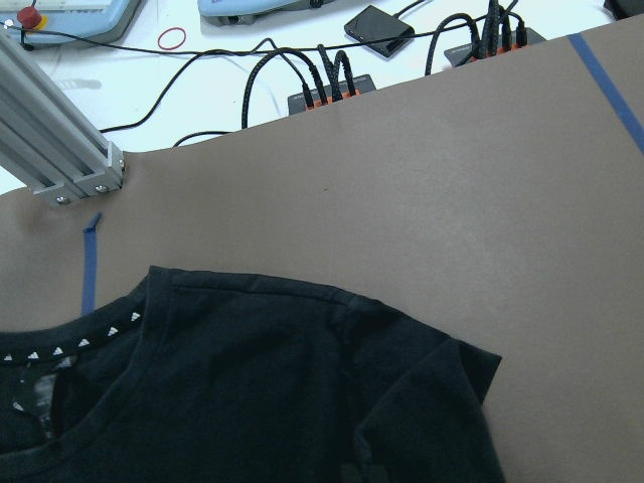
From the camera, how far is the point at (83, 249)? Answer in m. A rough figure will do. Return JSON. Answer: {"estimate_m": 0.36}
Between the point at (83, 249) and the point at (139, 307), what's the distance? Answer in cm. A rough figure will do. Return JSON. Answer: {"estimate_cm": 8}
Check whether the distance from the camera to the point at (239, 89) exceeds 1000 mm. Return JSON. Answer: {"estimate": false}
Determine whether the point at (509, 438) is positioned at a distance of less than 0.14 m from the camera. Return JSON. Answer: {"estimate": false}
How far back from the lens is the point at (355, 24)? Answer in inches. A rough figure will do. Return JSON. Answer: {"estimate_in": 22}
